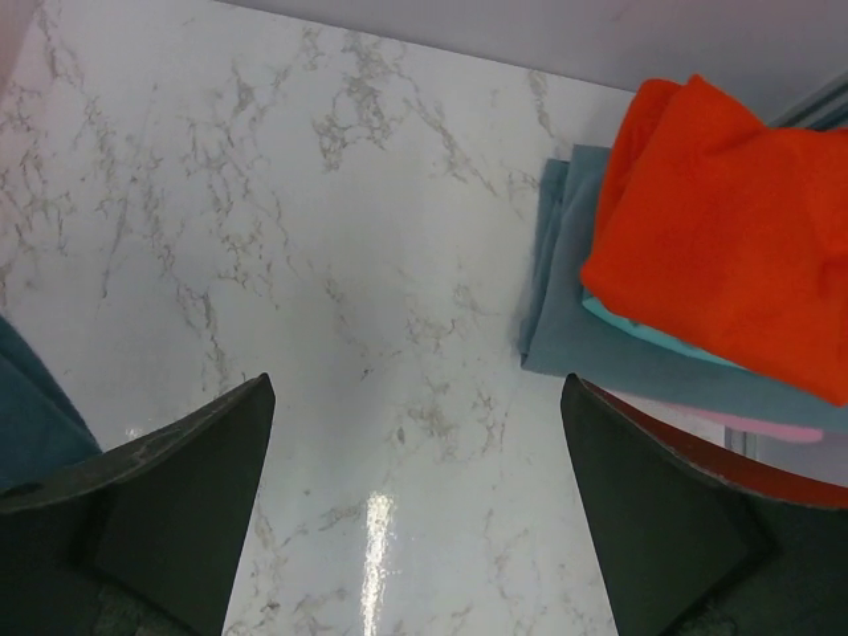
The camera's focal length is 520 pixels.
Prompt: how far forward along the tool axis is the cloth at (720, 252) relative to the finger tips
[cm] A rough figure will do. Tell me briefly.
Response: About 17 centimeters, forward only.

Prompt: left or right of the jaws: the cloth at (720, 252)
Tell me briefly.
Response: Should be right.

